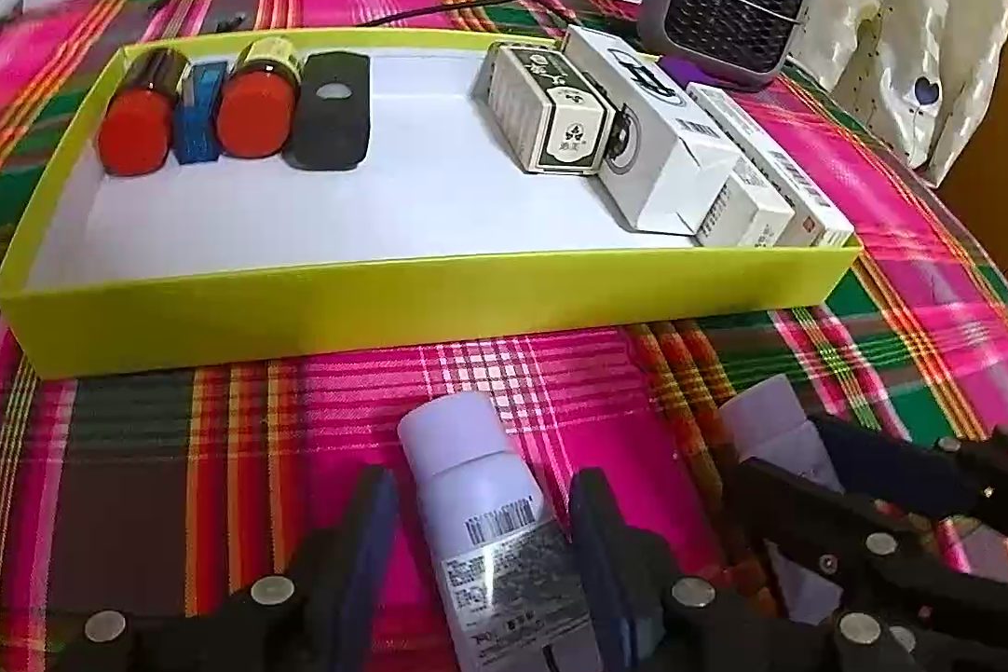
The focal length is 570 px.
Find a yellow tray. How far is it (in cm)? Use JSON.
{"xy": [79, 323], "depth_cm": 11.3}
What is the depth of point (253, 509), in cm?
12.0
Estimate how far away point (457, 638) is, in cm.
10.6
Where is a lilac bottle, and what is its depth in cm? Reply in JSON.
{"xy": [503, 559], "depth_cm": 10.7}
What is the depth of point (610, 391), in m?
0.161
